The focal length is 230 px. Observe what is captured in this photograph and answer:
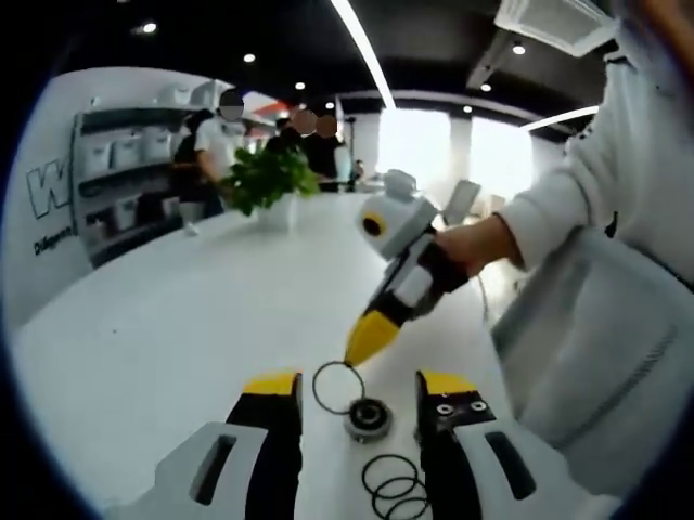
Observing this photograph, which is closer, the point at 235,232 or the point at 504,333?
the point at 504,333

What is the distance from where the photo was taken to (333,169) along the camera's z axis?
2004 mm

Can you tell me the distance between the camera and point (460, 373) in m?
0.22

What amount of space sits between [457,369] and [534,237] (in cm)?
18.1

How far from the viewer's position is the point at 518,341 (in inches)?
9.41

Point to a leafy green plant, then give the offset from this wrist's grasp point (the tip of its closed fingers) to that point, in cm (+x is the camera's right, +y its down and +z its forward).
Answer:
[267,178], offset (-28.1, -34.0, 54.7)

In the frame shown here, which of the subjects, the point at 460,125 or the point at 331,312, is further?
the point at 460,125

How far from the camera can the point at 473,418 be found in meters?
0.06

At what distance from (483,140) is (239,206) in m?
5.22

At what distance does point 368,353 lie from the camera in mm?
172

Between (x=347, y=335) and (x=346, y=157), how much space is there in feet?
6.80

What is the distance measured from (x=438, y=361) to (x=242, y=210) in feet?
2.43

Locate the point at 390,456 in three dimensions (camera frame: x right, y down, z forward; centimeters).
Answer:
(3.0, 15.7, 14.0)

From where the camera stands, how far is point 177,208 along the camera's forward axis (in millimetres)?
1803

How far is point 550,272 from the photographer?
0.22 metres

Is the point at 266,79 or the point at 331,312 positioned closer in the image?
the point at 331,312

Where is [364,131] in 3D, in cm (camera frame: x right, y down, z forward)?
(24.1, -304.4, 457.5)

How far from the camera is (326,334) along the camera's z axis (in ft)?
0.96
